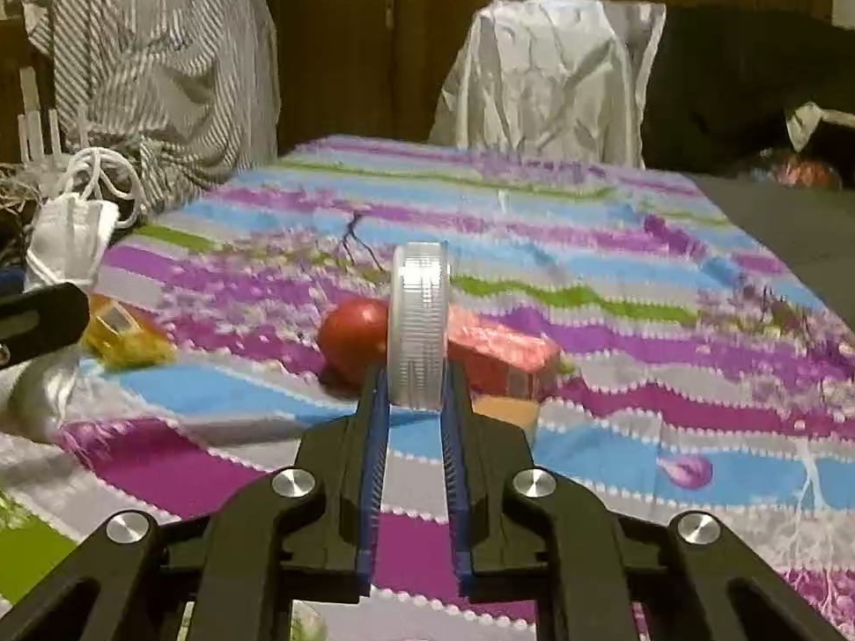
1. Suppose the red apple and the white plastic lid were shifted, keeping their distances from the camera, so it looked straight through both. Which would be in front, the red apple or the white plastic lid?
(A) the red apple
(B) the white plastic lid
B
2. If this were one lens of a stereo pair, which would show the smaller disparity between left and right images: the red apple or the white plastic lid?
(A) the white plastic lid
(B) the red apple
B
